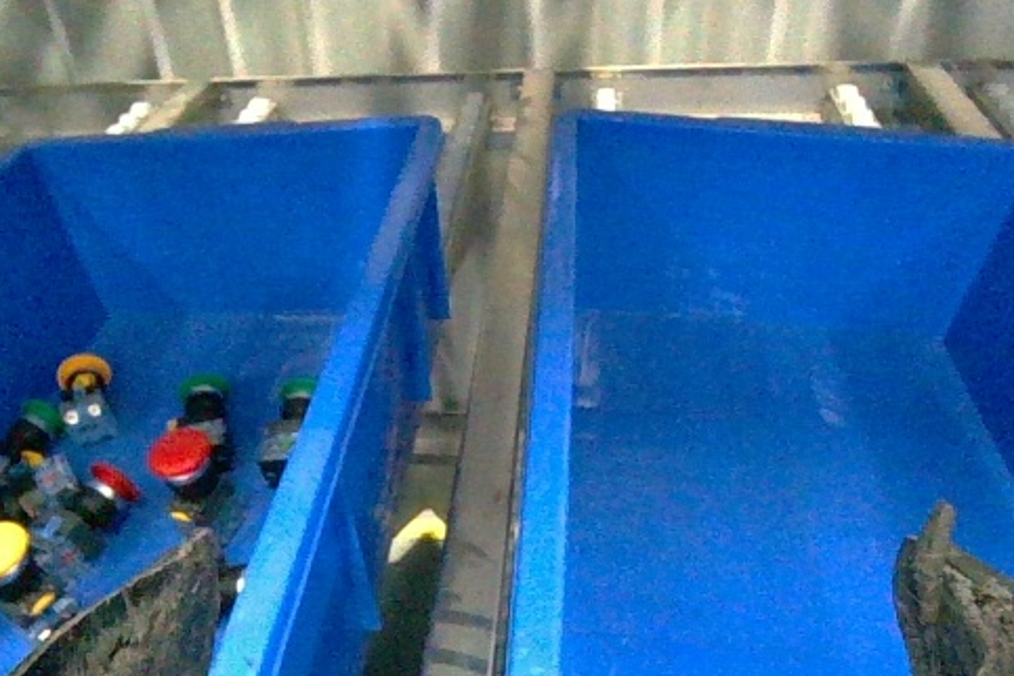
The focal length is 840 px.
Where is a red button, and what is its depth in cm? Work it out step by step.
Position in the image: (179, 452)
Opposite edges: (150, 469), (208, 440)
Apparent size = √((208 − 150)² + (469 − 440)²) = 65 px
Real size ≈ 3.8 cm
Distance = focal length × real size / apparent size = 840 × 3.8 / 65 = 49.1 cm
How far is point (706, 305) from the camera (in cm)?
70.0
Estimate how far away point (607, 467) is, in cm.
57.5
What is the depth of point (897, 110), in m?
1.030
